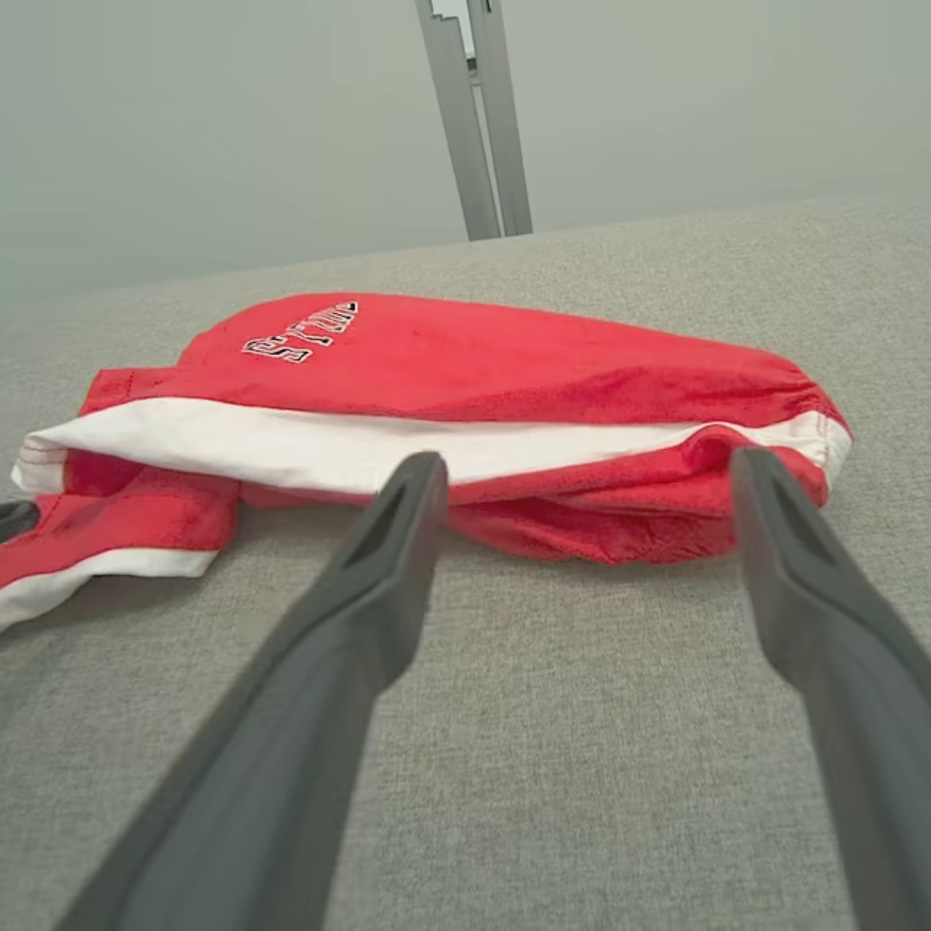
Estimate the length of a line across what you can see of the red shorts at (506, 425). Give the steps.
Physical span ≈ 28.7 cm
Endpoints: (16, 485), (822, 388)
Span in the image = √((822 - 16)² + (485 - 388)²) = 812 px
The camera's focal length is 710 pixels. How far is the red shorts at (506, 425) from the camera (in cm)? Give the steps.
Distance from the camera = focal length · physical span / span in the image = 710 · 28.7 / 812 = 25.1 cm
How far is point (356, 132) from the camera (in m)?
0.729
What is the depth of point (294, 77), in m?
0.697
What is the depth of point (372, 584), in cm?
8.2
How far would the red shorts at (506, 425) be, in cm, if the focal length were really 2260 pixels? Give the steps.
Distance from the camera = focal length · physical span / span in the image = 2260 · 28.7 / 812 = 79.9 cm
